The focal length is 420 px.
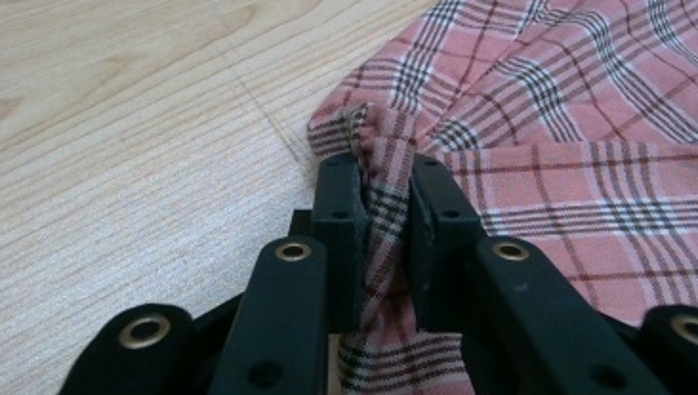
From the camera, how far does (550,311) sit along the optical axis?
2.26 inches

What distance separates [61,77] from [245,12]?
0.214 ft

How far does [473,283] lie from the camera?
0.071 m

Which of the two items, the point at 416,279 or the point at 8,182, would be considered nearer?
the point at 416,279

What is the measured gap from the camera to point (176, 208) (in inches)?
4.45

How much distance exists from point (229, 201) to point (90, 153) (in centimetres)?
4.5

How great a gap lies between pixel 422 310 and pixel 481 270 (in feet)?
0.052

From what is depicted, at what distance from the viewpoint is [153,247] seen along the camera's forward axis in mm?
107

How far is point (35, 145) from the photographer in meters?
0.119

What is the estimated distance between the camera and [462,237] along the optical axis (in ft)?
0.244

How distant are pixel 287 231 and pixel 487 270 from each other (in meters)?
0.059

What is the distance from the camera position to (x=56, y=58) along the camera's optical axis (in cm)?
13.6

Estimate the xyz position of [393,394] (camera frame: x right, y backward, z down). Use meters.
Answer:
(0.009, -0.082, 0.039)

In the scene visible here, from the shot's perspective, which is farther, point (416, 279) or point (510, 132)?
point (510, 132)

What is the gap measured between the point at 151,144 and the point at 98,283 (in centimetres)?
4.2

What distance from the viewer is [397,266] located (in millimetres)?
90

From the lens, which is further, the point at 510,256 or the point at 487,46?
the point at 487,46

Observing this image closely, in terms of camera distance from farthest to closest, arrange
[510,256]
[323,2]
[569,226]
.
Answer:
[323,2] → [569,226] → [510,256]

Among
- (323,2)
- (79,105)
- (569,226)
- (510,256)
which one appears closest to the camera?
(510,256)

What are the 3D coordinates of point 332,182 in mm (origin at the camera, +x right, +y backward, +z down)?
(-3, -88, -3)

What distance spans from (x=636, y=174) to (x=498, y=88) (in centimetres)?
4.1

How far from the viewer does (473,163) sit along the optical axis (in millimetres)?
107

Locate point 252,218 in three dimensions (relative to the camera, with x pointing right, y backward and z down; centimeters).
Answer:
(-2.6, -11.3, 0.6)
